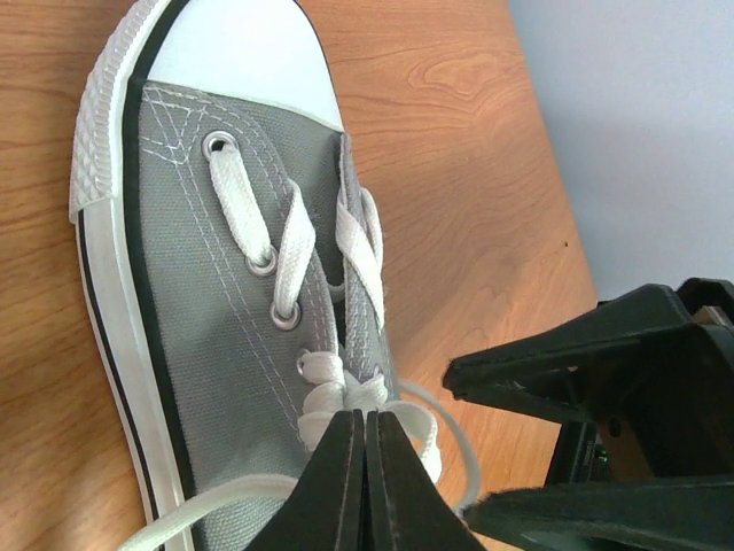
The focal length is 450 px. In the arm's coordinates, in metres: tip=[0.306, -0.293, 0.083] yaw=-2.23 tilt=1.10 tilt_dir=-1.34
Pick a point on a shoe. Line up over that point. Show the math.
Shoe: pixel (225, 218)
Going straight down, the gripper lands at: (246, 438)
Gap right in the image ≈ -0.017 m
Gap up in the image ≈ 0.058 m
Image right, in the arm's axes = (cos(yaw), sin(yaw)) = (cos(-2.23), sin(-2.23)) = (-0.612, -0.790)
Image up, in the arm's axes = (-sin(yaw), cos(yaw)) = (0.790, -0.612)
Move = gap right × image right + gap up × image up = -0.017 × (-0.612, -0.790) + 0.058 × (0.790, -0.612) = (0.056, -0.022) m
Target = tip + move = (0.306, -0.293) + (0.056, -0.022) = (0.362, -0.315) m
Distance to move = √(0.056² + (-0.022)²) = 0.060 m
Lined up before the move (within 0.02 m)? 0.060 ≥ 0.02, so no
